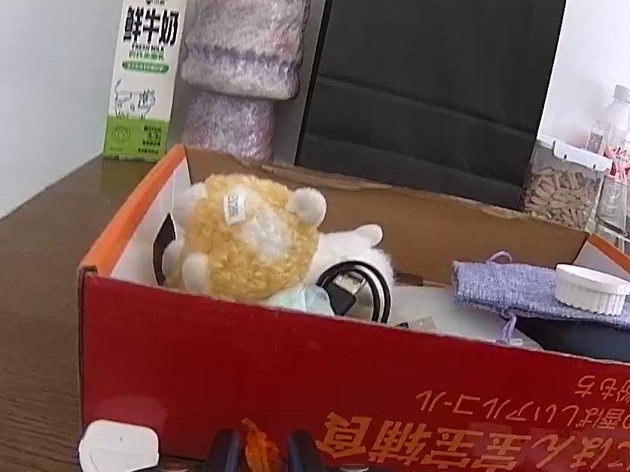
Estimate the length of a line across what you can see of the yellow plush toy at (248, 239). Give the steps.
Physical span ~ 5.9 cm
Edge pixels: (175, 224), (315, 253)
Apparent span = sqrt((315 - 175)**2 + (253 - 224)**2) = 143 px
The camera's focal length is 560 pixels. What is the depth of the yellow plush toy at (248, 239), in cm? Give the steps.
Depth = focal length * physical span / apparent span = 560 * 5.9 / 143 = 23.1 cm
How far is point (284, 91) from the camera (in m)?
0.576
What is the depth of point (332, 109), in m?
0.571
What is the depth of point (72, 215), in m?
0.429
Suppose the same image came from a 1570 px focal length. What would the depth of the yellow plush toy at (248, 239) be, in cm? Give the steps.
Depth = focal length * physical span / apparent span = 1570 * 5.9 / 143 = 64.8 cm
